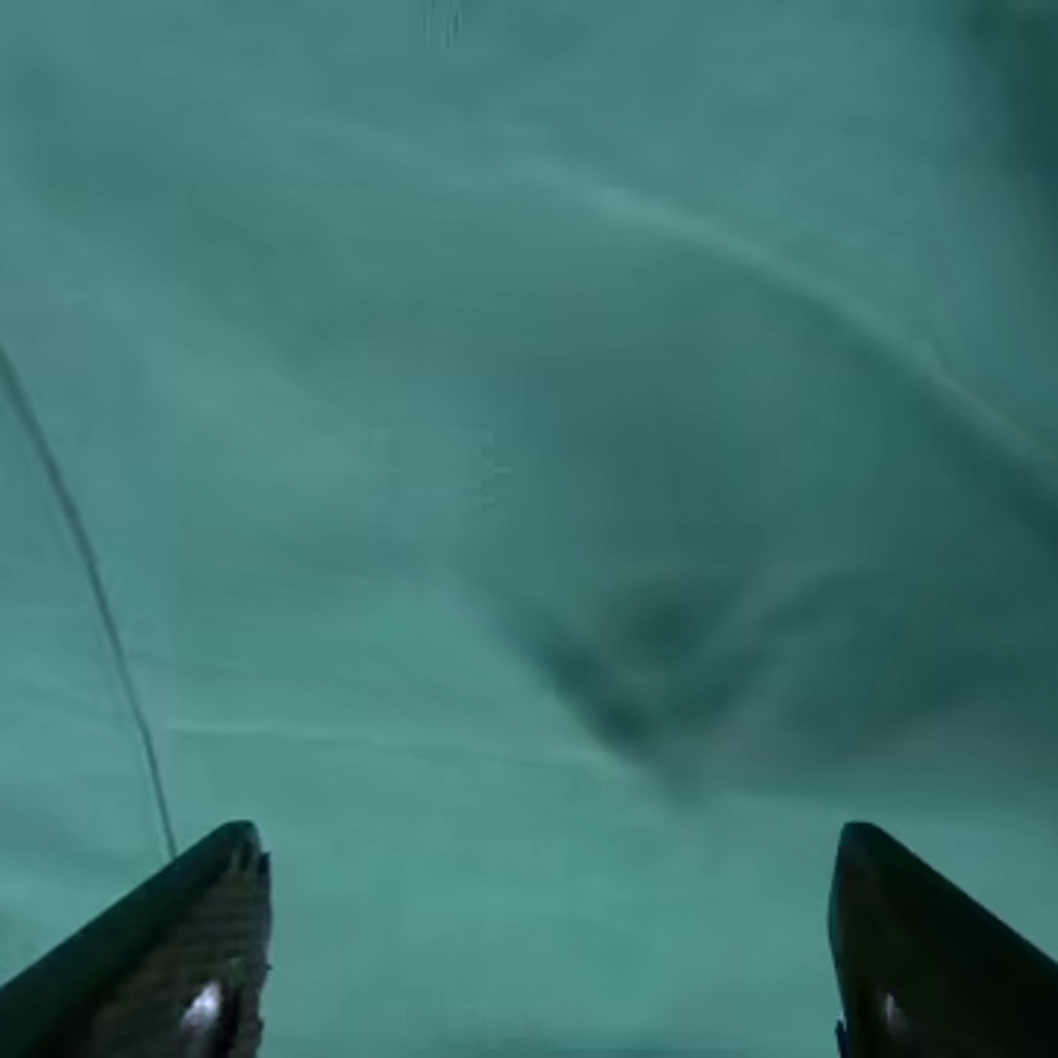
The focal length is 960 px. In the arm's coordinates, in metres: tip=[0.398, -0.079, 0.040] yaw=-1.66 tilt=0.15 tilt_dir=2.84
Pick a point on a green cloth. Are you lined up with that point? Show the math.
Green cloth: at (545, 445)
Spot straight below the gripper: (563, 571)
Gap right in the picture ≈ -0.003 m
Gap up in the picture ≈ 0.021 m
Picture right, in the arm's axes = (cos(yaw), sin(yaw)) = (cos(-1.66), sin(-1.66)) = (-0.089, -0.996)
Picture up, in the arm's axes = (-sin(yaw), cos(yaw)) = (0.996, -0.089)
Move = gap right * picture right + gap up * picture up = -0.003 * (-0.089, -0.996) + 0.021 * (0.996, -0.089) = (0.021, 0.001) m
Target = tip + move = (0.398, -0.079) + (0.021, 0.001) = (0.419, -0.078) m
Distance to move = sqrt(0.021^2 + 0.001^2) = 0.021 m
Lined up (within 0.02 m)? 0.021 >= 0.02, so no
